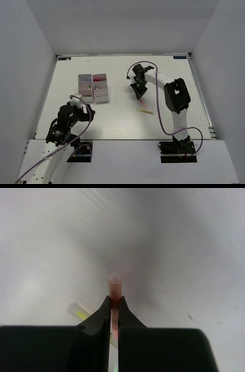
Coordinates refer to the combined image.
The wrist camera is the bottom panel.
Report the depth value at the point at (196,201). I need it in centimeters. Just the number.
9.1
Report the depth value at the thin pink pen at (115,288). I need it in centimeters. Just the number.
12.5
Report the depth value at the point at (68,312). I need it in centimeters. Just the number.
21.1
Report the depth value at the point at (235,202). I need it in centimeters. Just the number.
8.8
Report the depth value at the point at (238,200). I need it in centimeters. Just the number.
8.7
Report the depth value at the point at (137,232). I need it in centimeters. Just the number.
11.2
